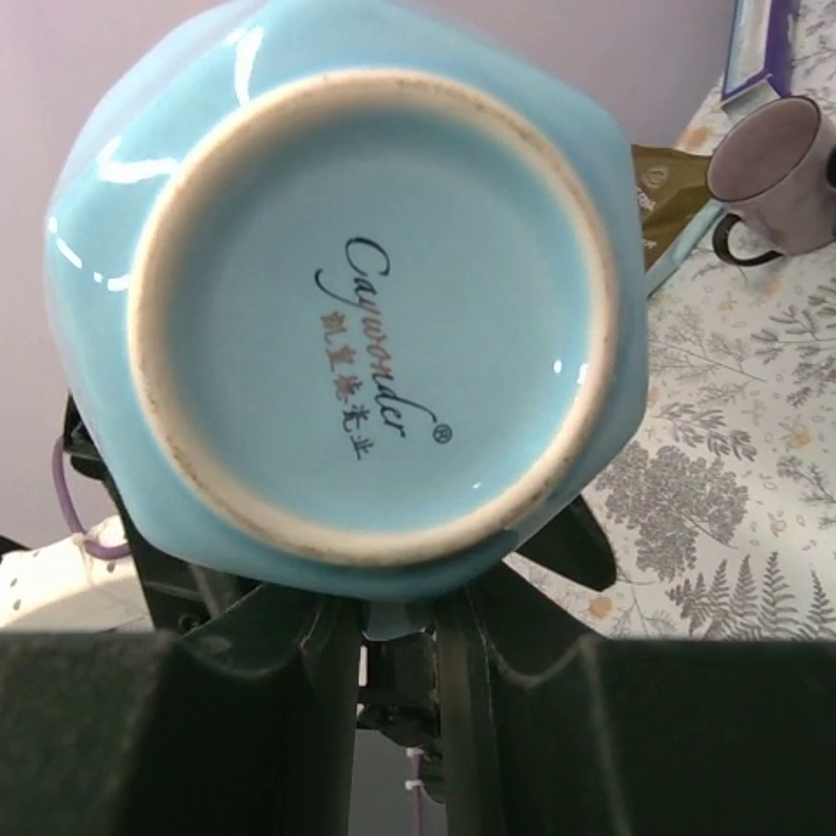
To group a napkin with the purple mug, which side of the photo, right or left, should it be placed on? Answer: right
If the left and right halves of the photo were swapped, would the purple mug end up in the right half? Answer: no
